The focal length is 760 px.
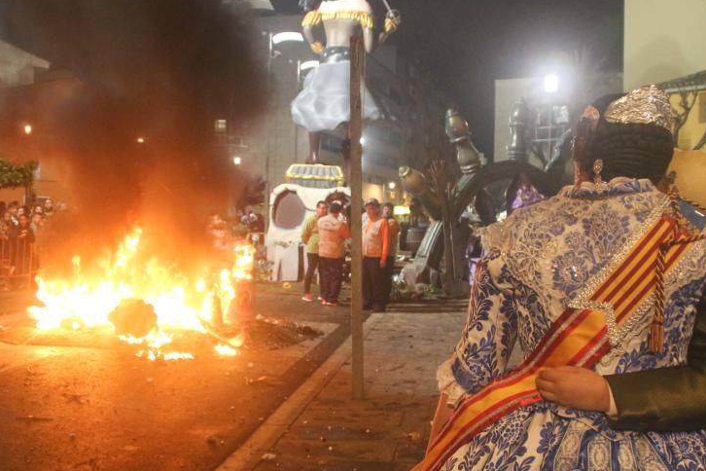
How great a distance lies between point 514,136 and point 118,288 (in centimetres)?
1755

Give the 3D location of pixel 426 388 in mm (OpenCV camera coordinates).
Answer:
(692, 1441, 7124)

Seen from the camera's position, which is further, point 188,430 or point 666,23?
point 666,23

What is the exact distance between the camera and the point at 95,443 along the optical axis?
212 inches

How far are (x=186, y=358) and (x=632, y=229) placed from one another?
278 inches

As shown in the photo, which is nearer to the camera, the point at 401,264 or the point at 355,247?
the point at 355,247

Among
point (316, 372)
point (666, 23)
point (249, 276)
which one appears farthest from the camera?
point (666, 23)

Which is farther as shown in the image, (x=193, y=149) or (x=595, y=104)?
(x=193, y=149)

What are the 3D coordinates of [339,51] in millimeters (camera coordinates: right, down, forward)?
(-379, -5394, 22219)

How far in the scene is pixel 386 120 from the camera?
26530 millimetres

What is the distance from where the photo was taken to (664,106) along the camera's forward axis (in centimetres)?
201

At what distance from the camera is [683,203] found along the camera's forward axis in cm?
200

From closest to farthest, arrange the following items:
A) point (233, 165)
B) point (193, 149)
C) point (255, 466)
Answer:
point (255, 466), point (193, 149), point (233, 165)

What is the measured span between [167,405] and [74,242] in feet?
17.2

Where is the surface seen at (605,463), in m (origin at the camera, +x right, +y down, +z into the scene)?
(0.59, 0.53, 1.75)

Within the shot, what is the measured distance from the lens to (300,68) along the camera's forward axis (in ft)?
145

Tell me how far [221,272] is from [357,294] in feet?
12.9

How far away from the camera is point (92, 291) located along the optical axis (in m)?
10.2

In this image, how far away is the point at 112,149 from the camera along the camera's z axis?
13.4 meters

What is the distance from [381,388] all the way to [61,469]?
3.11m

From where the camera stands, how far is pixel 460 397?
2.06 meters

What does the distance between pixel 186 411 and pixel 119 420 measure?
22.0 inches

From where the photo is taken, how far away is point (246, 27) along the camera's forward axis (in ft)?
59.2
